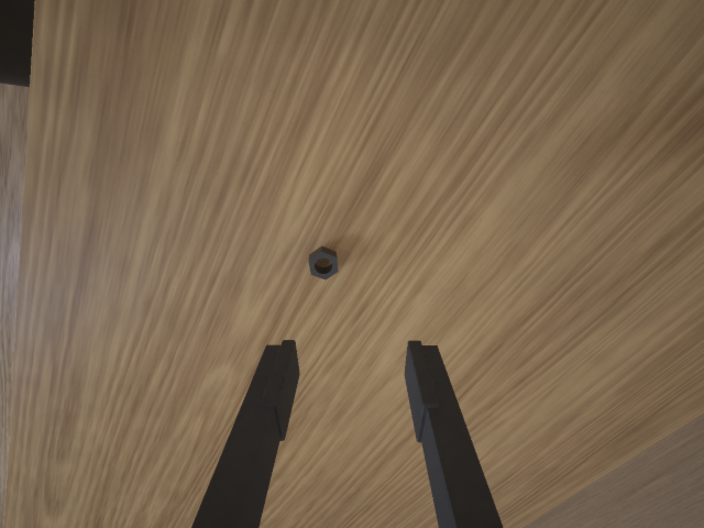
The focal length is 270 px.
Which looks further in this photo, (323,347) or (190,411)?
(190,411)

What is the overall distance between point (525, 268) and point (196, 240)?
243 mm

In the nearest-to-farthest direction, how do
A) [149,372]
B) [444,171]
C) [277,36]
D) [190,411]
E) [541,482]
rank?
[277,36]
[444,171]
[149,372]
[190,411]
[541,482]

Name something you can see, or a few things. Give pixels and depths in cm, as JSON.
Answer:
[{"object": "nut", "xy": [319, 270], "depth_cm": 19.2}]

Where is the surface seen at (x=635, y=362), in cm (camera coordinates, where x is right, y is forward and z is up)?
(28.4, 27.1, -9.9)

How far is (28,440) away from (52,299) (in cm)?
18.1

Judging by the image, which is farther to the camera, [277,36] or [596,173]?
[596,173]

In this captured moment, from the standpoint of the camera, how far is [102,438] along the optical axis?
26.2cm

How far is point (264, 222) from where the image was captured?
7.06 inches

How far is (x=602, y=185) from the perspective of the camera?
7.29 inches

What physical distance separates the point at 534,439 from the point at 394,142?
1.225 feet

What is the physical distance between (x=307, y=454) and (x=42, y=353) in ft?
0.84

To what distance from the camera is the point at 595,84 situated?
0.516ft

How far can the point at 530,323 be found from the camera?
0.24 m

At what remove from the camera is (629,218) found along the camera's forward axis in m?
0.20

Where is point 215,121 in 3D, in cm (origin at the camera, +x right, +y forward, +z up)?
(-7.7, 15.2, 8.0)

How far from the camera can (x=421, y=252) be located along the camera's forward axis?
19.8 centimetres

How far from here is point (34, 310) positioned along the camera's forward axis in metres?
0.20
